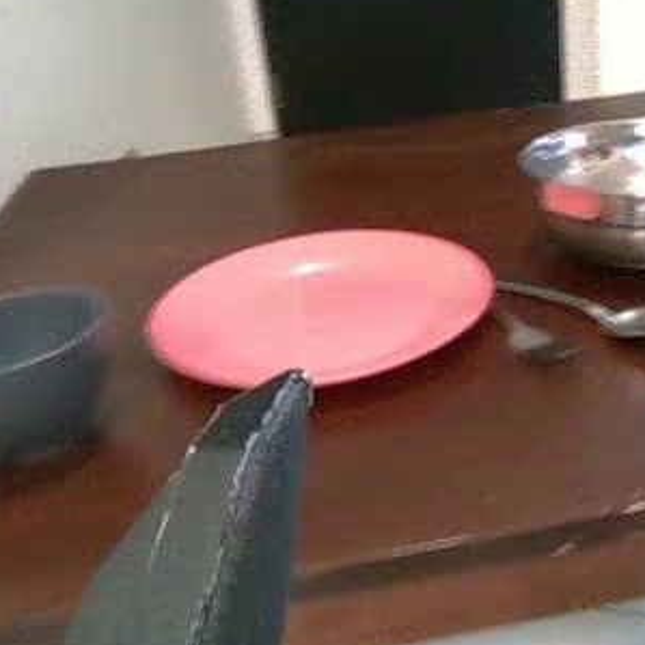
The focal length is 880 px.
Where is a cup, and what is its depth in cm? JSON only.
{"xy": [11, 372], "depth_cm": 40.4}
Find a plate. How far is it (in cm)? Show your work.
Location: (324, 305)
Endpoints: (148, 339), (495, 281)
Apparent size = √((495 − 148)² + (339 − 281)²) = 352 px
Real size ≈ 21.2 cm
Distance from the camera = focal length × real size / apparent size = 880 × 21.2 / 352 = 53.0 cm
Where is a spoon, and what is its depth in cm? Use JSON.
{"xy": [600, 313], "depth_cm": 52.5}
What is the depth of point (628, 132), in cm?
65.8
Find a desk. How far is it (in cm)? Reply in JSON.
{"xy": [449, 475], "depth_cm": 41.6}
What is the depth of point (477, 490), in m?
0.405
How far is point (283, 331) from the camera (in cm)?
54.9
